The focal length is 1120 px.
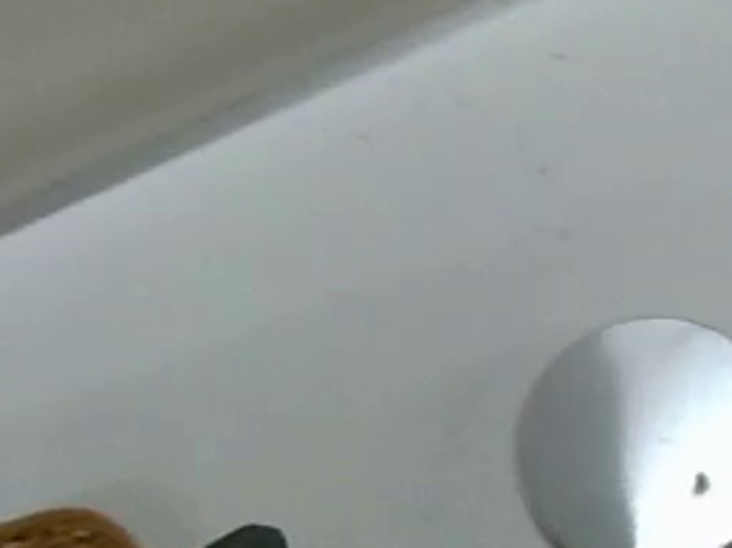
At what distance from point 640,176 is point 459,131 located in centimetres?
8.3

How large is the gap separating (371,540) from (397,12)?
0.248 metres

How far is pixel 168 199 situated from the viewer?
51.5 centimetres

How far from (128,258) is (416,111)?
13.8 centimetres

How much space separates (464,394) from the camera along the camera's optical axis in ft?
1.358

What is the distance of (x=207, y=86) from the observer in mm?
542

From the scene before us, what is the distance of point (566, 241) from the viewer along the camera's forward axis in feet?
1.413

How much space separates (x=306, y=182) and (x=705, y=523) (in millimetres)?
307

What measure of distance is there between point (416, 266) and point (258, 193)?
8.6 centimetres

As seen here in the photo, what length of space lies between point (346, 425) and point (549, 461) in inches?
7.97

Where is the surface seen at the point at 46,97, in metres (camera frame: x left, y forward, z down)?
(0.136, 0.531, -0.075)

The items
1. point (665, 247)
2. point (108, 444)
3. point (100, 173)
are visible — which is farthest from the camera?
point (100, 173)

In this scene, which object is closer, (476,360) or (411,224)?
(476,360)

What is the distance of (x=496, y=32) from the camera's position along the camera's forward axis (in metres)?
0.497

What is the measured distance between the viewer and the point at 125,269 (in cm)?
50.3

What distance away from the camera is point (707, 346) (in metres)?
0.230

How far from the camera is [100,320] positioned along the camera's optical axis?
1.622ft

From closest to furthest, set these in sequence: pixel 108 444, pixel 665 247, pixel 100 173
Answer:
pixel 665 247 < pixel 108 444 < pixel 100 173

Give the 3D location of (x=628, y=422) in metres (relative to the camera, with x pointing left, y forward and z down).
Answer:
(-0.055, 0.227, 0.031)

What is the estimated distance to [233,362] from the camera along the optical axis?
1.504ft

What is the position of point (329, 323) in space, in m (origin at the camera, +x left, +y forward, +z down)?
(0.013, 0.452, 0.020)

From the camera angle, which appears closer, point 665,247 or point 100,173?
point 665,247
